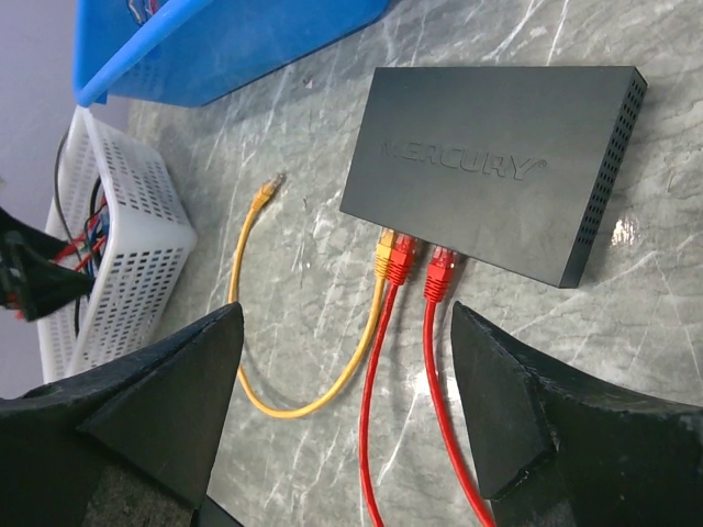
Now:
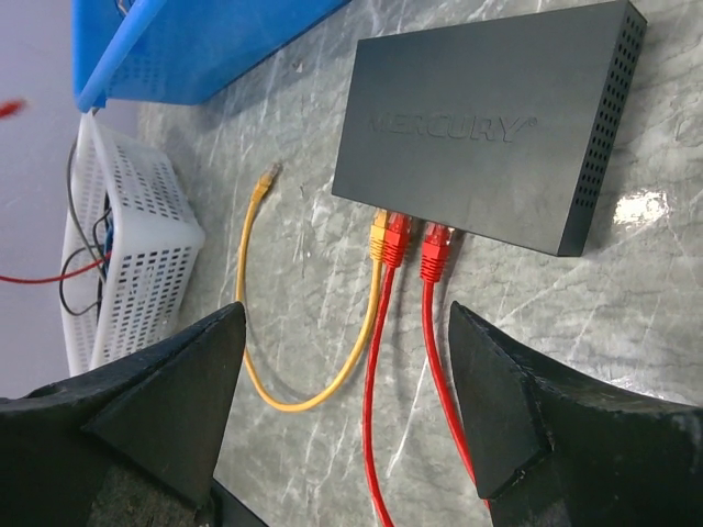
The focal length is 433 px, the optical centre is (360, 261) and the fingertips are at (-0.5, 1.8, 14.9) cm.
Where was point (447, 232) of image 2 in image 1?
[452, 256]
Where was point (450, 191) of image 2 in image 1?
[460, 219]
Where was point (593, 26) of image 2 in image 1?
[602, 86]
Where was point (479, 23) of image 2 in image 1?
[493, 68]
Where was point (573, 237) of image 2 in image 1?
[573, 271]
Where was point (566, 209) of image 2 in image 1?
[569, 246]
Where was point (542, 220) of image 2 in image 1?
[546, 253]
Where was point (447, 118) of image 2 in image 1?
[461, 151]
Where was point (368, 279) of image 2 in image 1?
[369, 294]
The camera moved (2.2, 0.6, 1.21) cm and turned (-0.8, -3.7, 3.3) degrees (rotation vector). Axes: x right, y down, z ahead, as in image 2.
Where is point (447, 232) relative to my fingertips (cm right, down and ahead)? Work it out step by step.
Same point in image 1: (452, 256)
Lens distortion: small
Without the rotation = (452, 256) rotated by (0.8, 3.7, -3.3) degrees = (481, 244)
Disparity in x = 481 - 447 = 34 px
Pixels from centre = 481 - 360 = 121 px
Depth = (focal length · move right - pixels from centre · move ahead) / disparity = (433 · 2.2 - 121 · 1.21) / 34 = (952.6 - 146.41) / 34 = 806.19 / 34 = 23.7 cm
Right of the camera = (x - centre x) · depth / focal length = (447 - 360) · 23.7 / 433 = 4.8 cm
Down from the camera = (y - centre y) · depth / focal length = (232 - 261) · 23.7 / 433 = -1.6 cm
Offset = (right, down, depth) - fingertips = (4.8, -1.6, 23.7) - (-0.5, 1.8, 14.9) = (5.3, -3.4, 8.8) cm
Between the fingers? no
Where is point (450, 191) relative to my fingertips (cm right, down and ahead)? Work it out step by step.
Same point in image 1: (460, 219)
Lens distortion: small
Without the rotation = (460, 219) rotated by (0.8, 3.7, -3.3) degrees = (487, 206)
Disparity in x = 487 - 450 = 37 px
Pixels from centre = 487 - 360 = 127 px
Depth = (focal length · move right - pixels from centre · move ahead) / disparity = (433 · 2.2 - 127 · 1.21) / 37 = (952.6 - 153.67) / 37 = 798.93 / 37 = 21.6 cm
Right of the camera = (x - centre x) · depth / focal length = (450 - 360) · 21.6 / 433 = 4.5 cm
Down from the camera = (y - centre y) · depth / focal length = (191 - 261) · 21.6 / 433 = -3.5 cm
Offset = (right, down, depth) - fingertips = (4.5, -3.5, 21.6) - (-0.5, 1.8, 14.9) = (5.0, -5.3, 6.7) cm
Between the fingers? no
